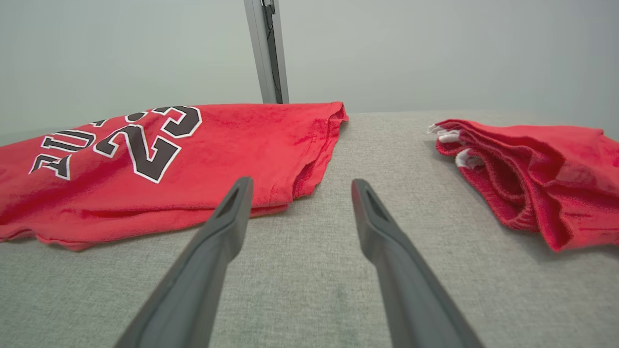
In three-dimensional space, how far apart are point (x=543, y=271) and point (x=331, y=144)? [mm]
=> 198 mm
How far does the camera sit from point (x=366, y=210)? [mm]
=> 87 mm
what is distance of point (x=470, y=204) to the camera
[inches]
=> 7.8 in
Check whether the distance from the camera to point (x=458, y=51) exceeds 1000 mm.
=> nope
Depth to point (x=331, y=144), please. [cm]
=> 27.7 cm
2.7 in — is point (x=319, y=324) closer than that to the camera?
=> nope
